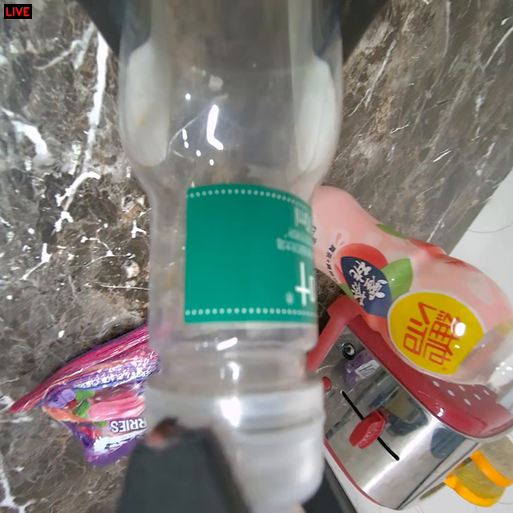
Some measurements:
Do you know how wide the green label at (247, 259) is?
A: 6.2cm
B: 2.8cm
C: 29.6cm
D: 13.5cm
B

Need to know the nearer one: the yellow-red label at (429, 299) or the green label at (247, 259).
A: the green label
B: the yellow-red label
A

